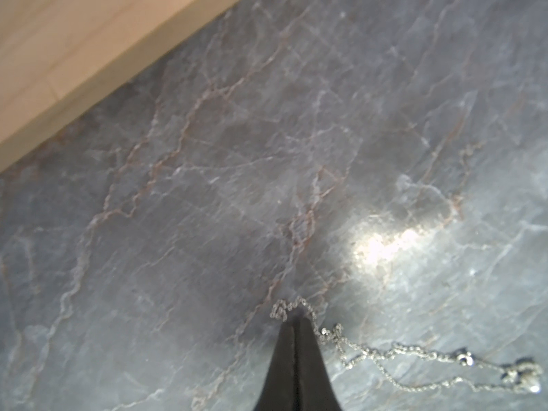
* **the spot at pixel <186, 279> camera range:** 9.6 cm.
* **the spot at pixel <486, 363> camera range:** 9.6 cm.
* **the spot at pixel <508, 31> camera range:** 7.1 cm.
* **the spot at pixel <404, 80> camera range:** 7.6 cm.
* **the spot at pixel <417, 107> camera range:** 7.7 cm.
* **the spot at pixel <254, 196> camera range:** 8.7 cm.
